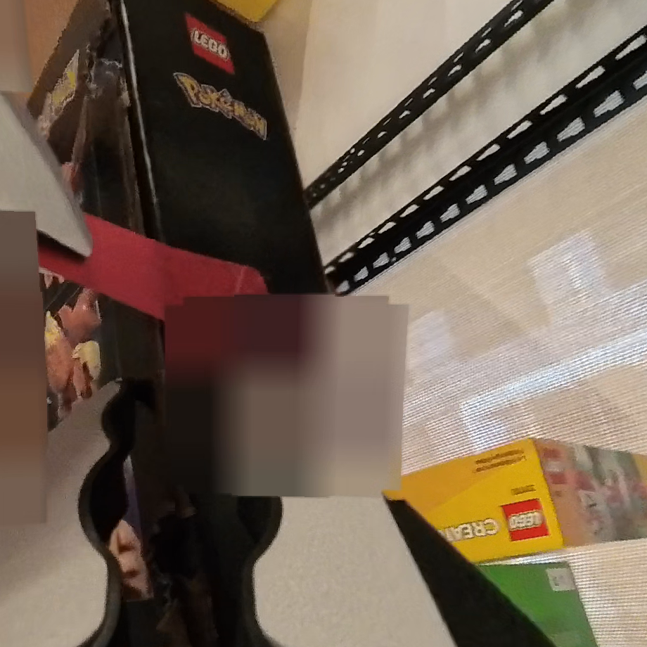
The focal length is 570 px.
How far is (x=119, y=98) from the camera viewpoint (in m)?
0.181

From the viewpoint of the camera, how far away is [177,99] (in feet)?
0.631

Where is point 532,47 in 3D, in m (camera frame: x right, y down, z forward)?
(0.177, -0.250, 0.669)

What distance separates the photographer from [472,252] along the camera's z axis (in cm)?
66.7

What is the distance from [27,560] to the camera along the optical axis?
70mm

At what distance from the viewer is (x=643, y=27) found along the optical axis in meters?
0.612

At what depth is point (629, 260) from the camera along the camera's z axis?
0.577 metres

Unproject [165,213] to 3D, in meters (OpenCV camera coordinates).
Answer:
(-0.048, -0.031, 0.166)

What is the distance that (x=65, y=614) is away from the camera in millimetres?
62

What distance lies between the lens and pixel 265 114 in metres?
0.231

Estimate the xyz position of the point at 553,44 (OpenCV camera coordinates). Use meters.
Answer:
(0.191, -0.245, 0.656)

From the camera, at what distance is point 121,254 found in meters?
0.143
